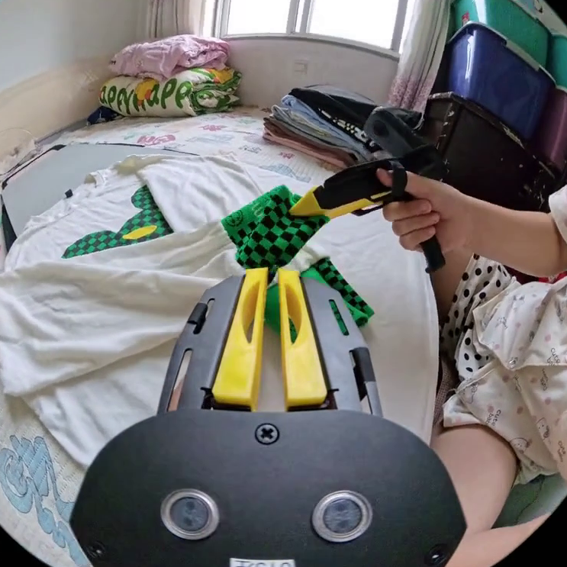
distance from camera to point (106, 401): 187 millimeters
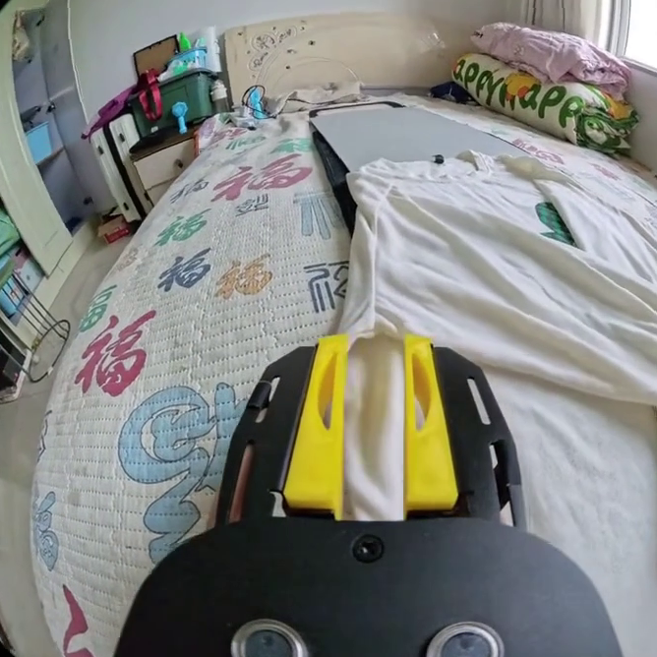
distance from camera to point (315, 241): 415 millimeters
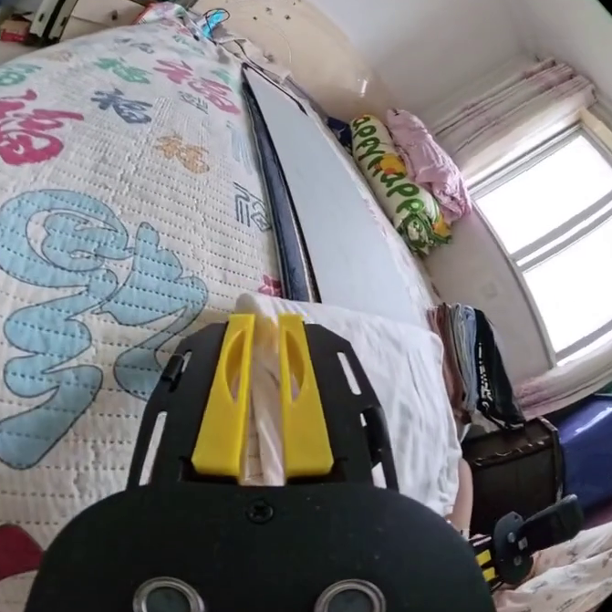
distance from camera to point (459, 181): 1735 millimeters
